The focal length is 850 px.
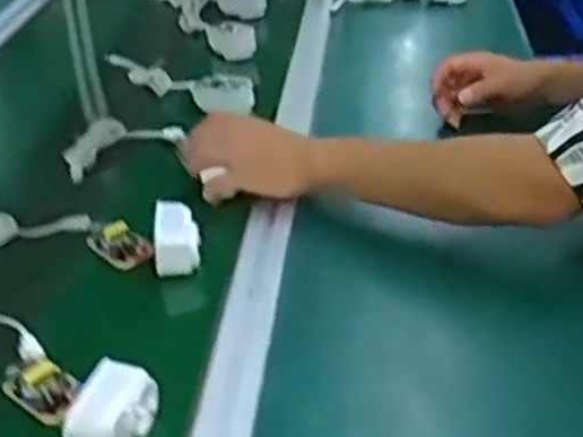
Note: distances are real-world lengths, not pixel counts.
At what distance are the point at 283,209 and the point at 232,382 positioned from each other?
0.796 ft

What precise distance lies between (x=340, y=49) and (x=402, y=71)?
0.392ft

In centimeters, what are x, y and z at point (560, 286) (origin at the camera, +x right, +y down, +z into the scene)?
(22.1, 5.5, 67.4)

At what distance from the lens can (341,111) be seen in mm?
1610

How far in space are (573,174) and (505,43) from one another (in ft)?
2.687

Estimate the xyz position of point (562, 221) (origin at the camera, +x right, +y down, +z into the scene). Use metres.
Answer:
(0.226, 0.002, 0.690)

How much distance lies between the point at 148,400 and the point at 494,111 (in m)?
0.582

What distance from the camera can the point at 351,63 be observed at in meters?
1.568

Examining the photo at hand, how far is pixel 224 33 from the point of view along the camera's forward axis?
48.65 inches

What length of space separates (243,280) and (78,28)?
114.0 centimetres

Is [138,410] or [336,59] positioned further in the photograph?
[336,59]

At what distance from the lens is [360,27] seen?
5.035ft

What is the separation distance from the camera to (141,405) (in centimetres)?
59.3

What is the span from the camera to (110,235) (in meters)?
0.797

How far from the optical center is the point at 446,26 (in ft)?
4.868

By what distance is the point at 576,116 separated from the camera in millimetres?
697

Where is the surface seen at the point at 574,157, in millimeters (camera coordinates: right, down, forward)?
(234, -51, 687)

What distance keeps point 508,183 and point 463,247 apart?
81 mm

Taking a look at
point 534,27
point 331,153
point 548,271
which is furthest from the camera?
point 534,27

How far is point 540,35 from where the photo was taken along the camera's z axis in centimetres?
187.1

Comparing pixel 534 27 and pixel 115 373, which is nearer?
pixel 115 373

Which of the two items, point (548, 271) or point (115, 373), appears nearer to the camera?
point (115, 373)

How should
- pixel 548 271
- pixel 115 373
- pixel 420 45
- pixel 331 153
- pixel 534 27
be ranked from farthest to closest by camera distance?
pixel 534 27, pixel 420 45, pixel 331 153, pixel 548 271, pixel 115 373
